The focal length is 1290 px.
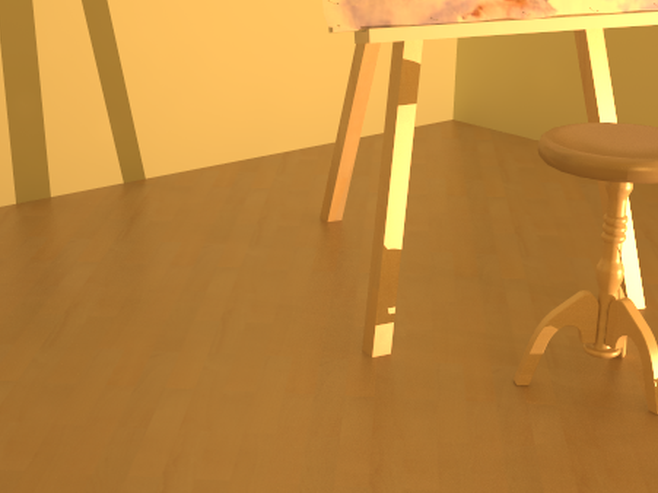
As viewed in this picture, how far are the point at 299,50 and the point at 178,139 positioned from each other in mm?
594

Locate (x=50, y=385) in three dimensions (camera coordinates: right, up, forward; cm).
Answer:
(-60, -30, 279)

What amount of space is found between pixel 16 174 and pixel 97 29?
20.6 inches

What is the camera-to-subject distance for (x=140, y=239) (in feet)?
12.3

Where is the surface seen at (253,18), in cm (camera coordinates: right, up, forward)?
(-26, 79, 453)

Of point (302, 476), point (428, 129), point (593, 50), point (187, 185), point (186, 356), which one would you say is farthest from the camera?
point (428, 129)

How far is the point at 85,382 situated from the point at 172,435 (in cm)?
33

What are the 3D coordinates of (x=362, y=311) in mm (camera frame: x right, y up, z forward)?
(84, -164, 3251)

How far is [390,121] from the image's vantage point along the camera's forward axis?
9.68 ft

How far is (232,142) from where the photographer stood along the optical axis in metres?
4.60

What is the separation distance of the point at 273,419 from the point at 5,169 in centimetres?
173

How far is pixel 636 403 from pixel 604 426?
0.15 metres

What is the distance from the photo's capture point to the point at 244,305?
327cm

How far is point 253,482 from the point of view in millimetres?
2401

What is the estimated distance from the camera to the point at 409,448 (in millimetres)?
2544

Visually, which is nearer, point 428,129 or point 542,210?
point 542,210

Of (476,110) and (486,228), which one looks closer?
(486,228)

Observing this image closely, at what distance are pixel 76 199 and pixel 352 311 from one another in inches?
50.5

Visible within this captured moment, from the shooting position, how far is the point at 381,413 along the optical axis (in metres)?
2.69

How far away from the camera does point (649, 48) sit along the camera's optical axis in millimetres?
4568

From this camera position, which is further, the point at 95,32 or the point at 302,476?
the point at 95,32

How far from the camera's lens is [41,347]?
2986 mm

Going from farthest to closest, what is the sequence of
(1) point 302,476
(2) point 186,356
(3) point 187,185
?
(3) point 187,185, (2) point 186,356, (1) point 302,476
